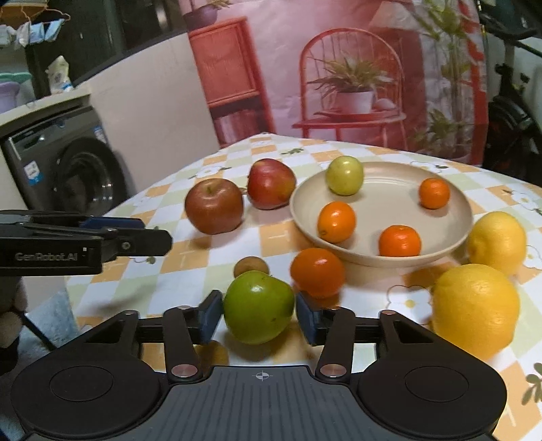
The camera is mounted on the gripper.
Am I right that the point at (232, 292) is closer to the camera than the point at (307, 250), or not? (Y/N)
Y.
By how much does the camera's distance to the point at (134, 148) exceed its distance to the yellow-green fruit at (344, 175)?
0.90 m.
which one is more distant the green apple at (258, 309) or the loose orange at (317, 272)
The loose orange.
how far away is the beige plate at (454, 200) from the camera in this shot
0.22 m.
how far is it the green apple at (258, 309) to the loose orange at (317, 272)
0.06 m.
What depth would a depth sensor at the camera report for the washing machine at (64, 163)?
0.78 m.
